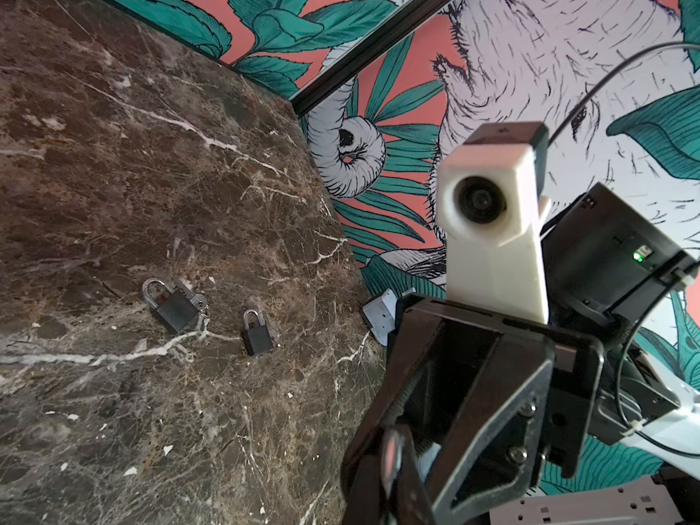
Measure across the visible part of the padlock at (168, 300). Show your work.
True span: about 5.6 cm
Endpoints: (148, 278), (190, 325)
Span in pixels = sqrt((190 - 148)^2 + (325 - 278)^2) = 63 px
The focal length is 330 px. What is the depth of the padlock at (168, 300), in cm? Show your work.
Depth = focal length * true span / span in pixels = 330 * 5.6 / 63 = 29.3 cm
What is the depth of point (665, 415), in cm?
23.4
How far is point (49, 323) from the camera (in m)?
0.24
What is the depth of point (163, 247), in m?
0.34
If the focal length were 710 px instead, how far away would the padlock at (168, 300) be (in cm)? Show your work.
Depth = focal length * true span / span in pixels = 710 * 5.6 / 63 = 63.1 cm
